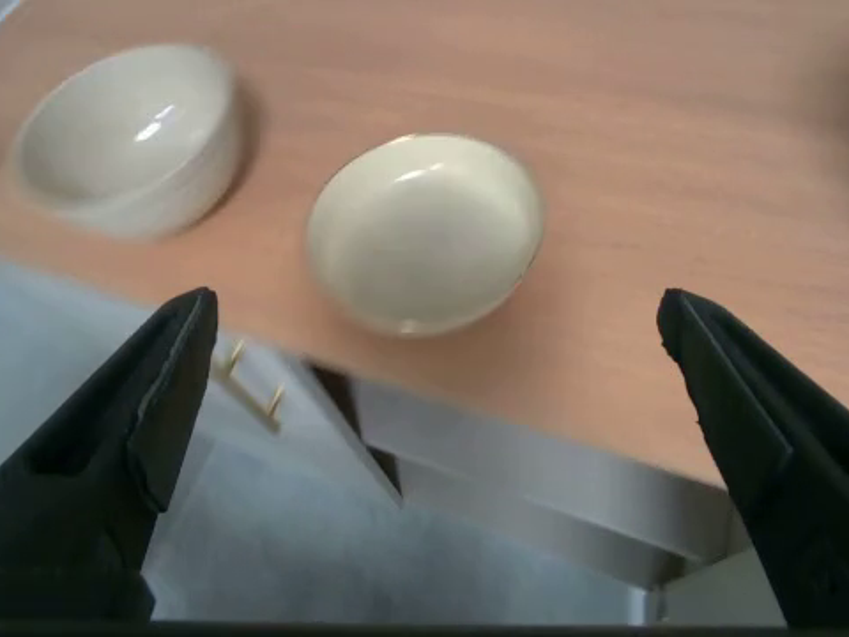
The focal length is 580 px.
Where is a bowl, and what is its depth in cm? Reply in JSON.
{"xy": [427, 213], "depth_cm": 37.4}
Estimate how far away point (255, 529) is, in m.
1.070
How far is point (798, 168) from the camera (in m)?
0.360
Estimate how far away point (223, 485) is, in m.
1.120
